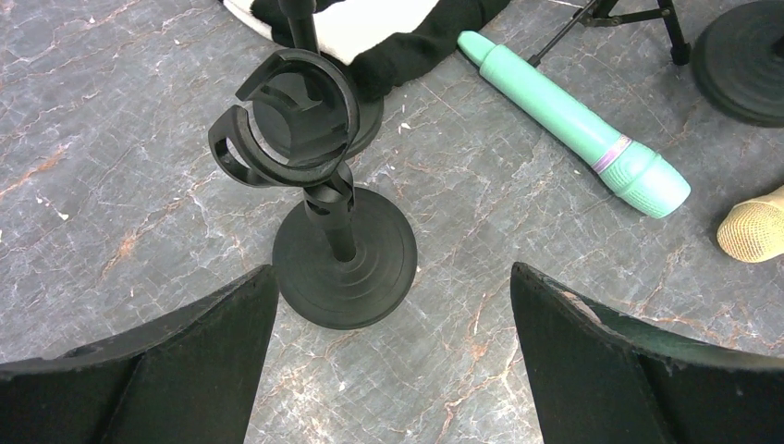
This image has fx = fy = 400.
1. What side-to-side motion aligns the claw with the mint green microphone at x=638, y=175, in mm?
Right 193 mm.
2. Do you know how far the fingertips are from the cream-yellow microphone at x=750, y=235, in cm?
32.7 cm.
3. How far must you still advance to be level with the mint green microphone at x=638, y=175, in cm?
14.8 cm.
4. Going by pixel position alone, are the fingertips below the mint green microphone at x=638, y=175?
Yes.
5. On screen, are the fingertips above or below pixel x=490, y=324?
Above.
